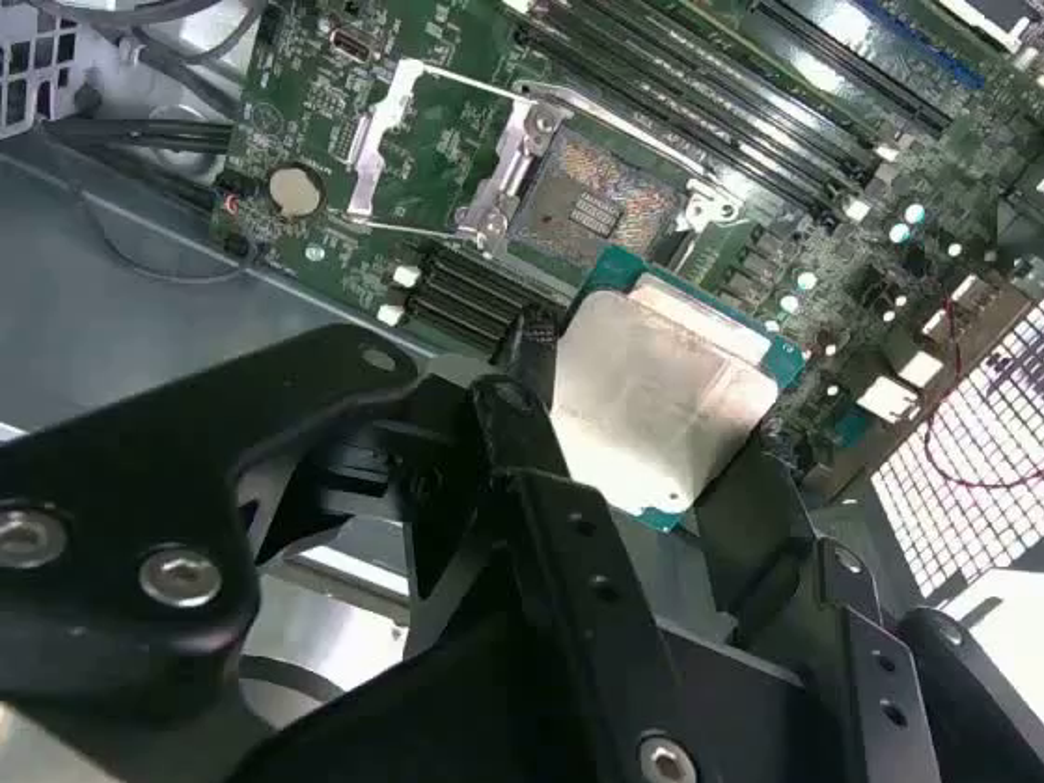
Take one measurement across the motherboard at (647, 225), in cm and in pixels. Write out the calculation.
True size: about 33.1 cm
Edges: (213, 225), (996, 225)
Size in pixels = 996 - 213 = 783 px
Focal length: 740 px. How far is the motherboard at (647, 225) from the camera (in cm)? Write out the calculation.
Distance from the camera = focal length * true size / size in pixels = 740 * 33.1 / 783 = 31.3 cm
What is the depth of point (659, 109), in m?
0.28
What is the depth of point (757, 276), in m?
0.32
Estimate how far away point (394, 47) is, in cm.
27.4
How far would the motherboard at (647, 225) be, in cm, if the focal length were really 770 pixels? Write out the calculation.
Distance from the camera = focal length * true size / size in pixels = 770 * 33.1 / 783 = 32.6 cm
